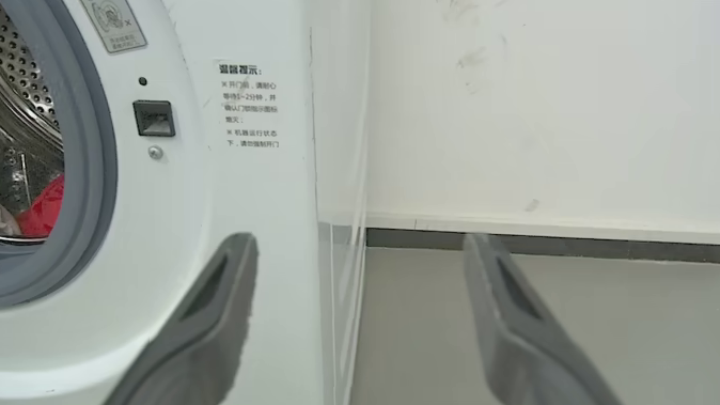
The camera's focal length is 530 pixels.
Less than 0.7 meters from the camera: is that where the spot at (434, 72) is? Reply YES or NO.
NO

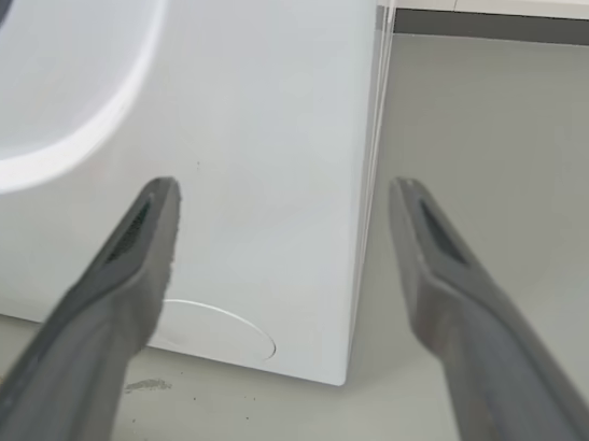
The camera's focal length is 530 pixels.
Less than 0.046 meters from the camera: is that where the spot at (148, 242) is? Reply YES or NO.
NO

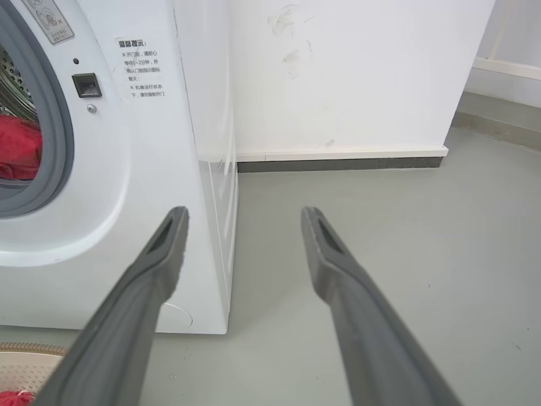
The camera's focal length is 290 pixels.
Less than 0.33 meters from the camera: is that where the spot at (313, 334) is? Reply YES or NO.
NO

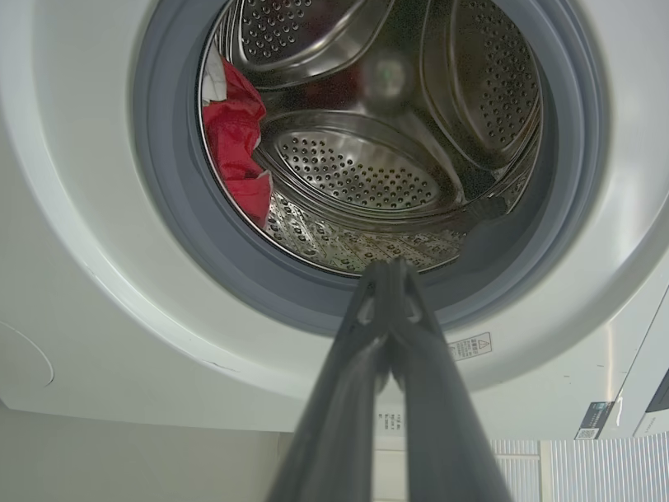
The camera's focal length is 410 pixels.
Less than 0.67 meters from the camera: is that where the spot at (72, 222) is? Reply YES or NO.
YES

